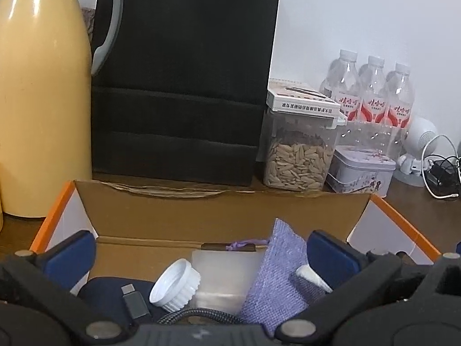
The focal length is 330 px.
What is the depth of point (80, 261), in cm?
12.2
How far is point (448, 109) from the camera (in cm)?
60.0
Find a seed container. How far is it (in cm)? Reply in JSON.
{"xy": [298, 152], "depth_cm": 47.6}
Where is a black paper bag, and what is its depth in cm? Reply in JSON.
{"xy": [182, 67], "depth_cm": 45.1}
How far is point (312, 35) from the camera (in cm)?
54.4
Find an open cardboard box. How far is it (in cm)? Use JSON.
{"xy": [227, 207], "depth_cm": 32.6}
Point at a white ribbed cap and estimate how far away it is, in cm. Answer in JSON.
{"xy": [175, 285], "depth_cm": 20.7}
